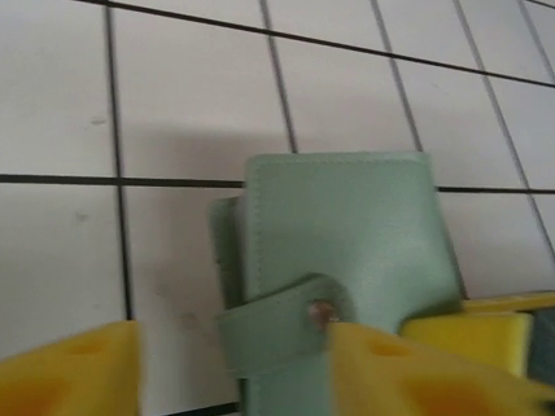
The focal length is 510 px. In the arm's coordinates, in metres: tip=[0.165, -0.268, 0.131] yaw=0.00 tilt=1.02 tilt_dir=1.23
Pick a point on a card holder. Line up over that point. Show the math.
Card holder: pixel (341, 227)
Where the gripper would land: (77, 381)
Offset right in the image ~ 0.059 m
Offset up in the image ~ 0.044 m
Image right, in the arm's axes = (cos(yaw), sin(yaw)) = (cos(0.00), sin(0.00)) = (1.000, 0.000)
Image up, in the arm's axes = (-sin(yaw), cos(yaw)) = (0.000, 1.000)
Move = offset right * image right + offset up * image up = 0.059 * (1.000, 0.000) + 0.044 * (0.000, 1.000) = (0.059, 0.044) m
New position = tip + move = (0.165, -0.268) + (0.059, 0.044) = (0.224, -0.224) m
Length of the move = sqrt(0.059**2 + 0.044**2) = 0.074 m
Lined up before the move (within 0.02 m)? 0.074 >= 0.02, so no
